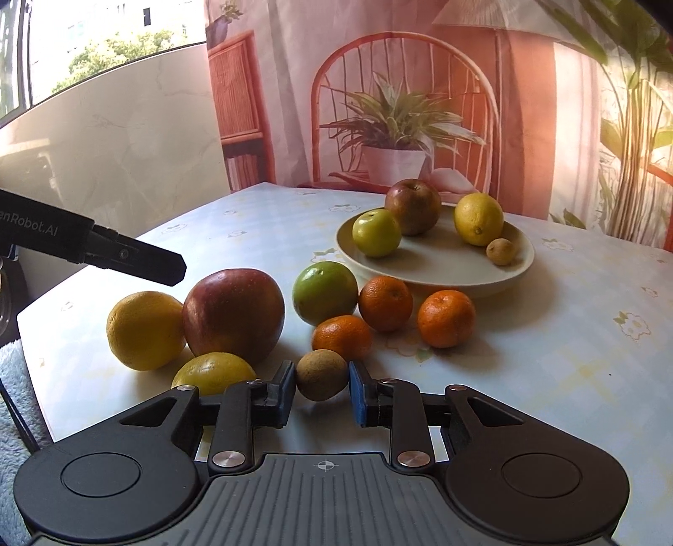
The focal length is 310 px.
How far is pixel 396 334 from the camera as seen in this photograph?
212 mm

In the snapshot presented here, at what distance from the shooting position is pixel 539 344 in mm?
181

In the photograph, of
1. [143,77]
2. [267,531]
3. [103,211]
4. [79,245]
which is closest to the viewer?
[267,531]

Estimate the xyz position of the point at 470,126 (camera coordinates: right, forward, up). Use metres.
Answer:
(0.267, 0.466, 0.304)

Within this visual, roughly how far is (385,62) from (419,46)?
0.260 ft

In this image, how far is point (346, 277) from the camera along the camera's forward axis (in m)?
0.209

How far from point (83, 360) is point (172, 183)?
930 millimetres

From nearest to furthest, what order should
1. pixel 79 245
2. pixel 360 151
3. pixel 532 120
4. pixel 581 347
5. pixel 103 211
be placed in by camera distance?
pixel 79 245 < pixel 581 347 < pixel 532 120 < pixel 360 151 < pixel 103 211

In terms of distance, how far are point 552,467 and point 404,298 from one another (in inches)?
6.38

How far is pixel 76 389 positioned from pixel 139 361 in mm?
88

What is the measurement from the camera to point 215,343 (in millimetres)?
173

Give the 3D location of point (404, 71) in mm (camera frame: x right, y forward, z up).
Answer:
(154, 467, 417)

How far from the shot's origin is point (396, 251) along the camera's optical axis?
1.013 feet

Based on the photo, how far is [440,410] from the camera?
0.085 meters

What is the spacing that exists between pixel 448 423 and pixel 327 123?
2.227ft

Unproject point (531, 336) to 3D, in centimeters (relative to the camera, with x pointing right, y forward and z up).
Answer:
(15.0, 18.9, -3.1)

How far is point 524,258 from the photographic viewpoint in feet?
0.823

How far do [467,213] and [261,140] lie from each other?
619 mm

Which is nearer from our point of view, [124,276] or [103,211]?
[124,276]

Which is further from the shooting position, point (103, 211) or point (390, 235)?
point (103, 211)

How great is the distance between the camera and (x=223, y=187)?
1.037 meters

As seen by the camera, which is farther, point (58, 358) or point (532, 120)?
point (532, 120)

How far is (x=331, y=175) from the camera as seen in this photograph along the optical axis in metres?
0.695
